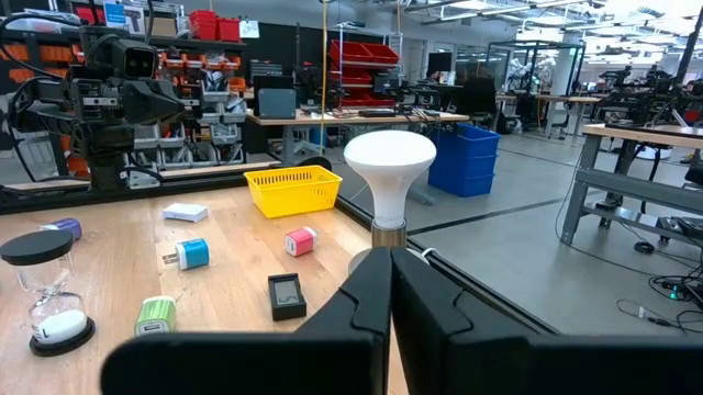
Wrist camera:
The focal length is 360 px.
For this photo, is pixel (450, 189) or pixel (148, 219) closer to the camera?
A: pixel (450, 189)
B: pixel (148, 219)
Answer: B
What's the distance to pixel (54, 57) from the camera position?
A: 1618 centimetres
B: 437 centimetres
C: 227 centimetres
D: 841 centimetres
Answer: C
What's the range from the camera to pixel (660, 100)?
A: 86 centimetres
B: 136 centimetres
C: 214 centimetres
D: 55 centimetres
Answer: C
